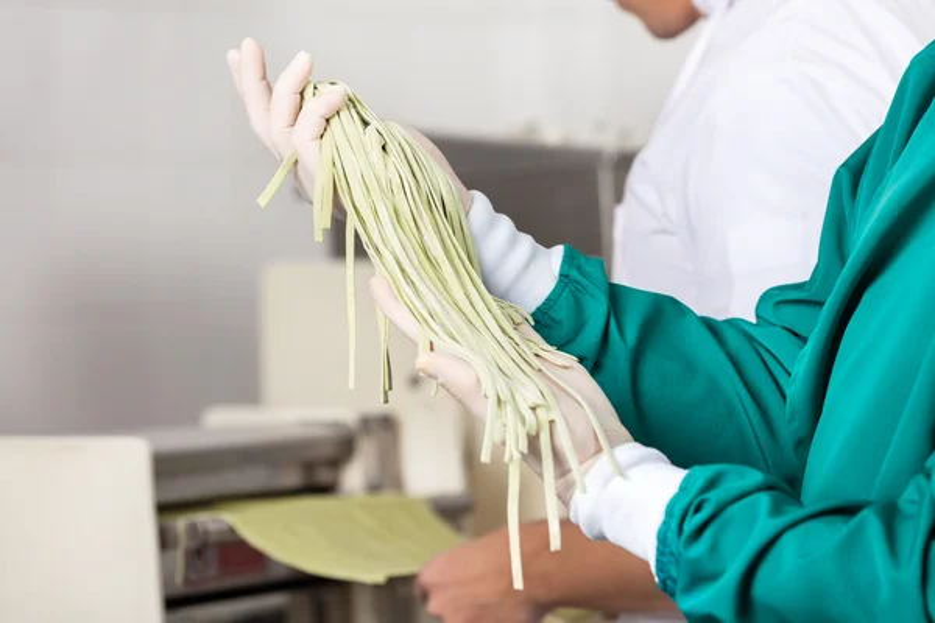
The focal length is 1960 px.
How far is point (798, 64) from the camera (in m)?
1.791
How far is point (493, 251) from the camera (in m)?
1.467
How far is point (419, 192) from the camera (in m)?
1.404
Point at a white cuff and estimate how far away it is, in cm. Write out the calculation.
Pixel: (628, 499)
Opposite edges: (605, 539), (655, 450)
Span in the image = √((655 - 605)² + (539 - 450)²) = 102 px
Physical span ≈ 6.7 cm
Distance from the camera = focal length × physical span / span in the image = 1960 × 6.7 / 102 = 128.7 cm
